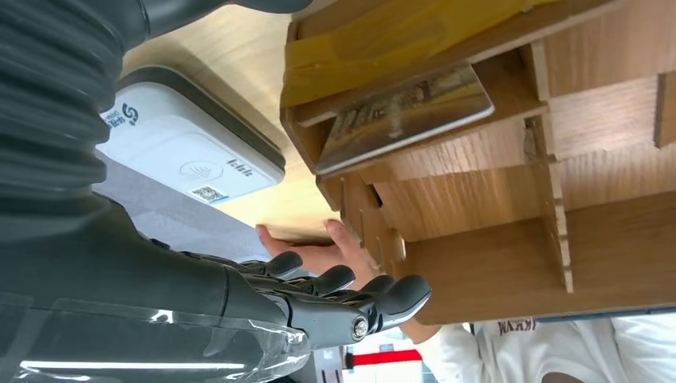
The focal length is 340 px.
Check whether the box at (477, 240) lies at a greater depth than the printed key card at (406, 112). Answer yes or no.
Yes.

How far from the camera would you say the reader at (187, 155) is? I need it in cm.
It's about 24.3 centimeters away.

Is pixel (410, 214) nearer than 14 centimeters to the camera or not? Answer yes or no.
No.

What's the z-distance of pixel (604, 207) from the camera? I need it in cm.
Close to 21.1 centimeters.

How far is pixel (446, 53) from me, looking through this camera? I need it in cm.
Looks like 12.8 centimeters.

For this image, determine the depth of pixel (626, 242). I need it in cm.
Maybe 19.9 centimeters.

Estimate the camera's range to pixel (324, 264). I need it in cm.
Approximately 46.3 centimeters.

